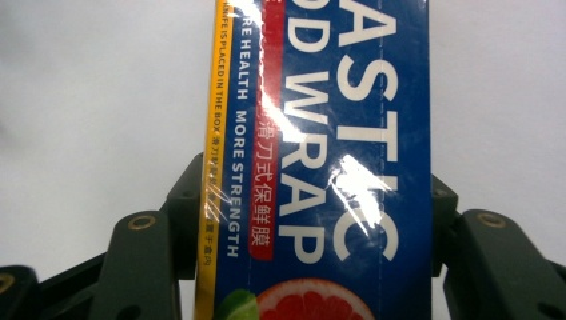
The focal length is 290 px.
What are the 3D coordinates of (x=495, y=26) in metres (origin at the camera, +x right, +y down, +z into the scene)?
(0.127, -0.080, 0.171)

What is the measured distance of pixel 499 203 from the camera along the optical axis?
152mm

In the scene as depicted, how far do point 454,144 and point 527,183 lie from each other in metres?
0.04

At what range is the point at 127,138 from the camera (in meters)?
0.18

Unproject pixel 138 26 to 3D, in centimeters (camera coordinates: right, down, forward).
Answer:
(-10.2, -9.5, 20.4)

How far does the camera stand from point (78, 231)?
176mm

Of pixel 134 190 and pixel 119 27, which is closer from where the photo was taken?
pixel 134 190

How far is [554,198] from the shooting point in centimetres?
14.9

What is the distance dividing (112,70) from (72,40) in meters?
0.04

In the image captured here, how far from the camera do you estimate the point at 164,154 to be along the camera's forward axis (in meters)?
0.18

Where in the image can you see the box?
(334, 134)

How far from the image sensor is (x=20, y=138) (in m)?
0.20

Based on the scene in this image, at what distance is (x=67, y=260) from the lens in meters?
0.17

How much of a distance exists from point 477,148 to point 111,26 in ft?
0.83

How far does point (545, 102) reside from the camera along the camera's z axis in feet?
0.52

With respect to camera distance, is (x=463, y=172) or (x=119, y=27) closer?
(x=463, y=172)

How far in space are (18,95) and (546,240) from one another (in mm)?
339

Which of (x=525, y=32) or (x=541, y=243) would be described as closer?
(x=541, y=243)
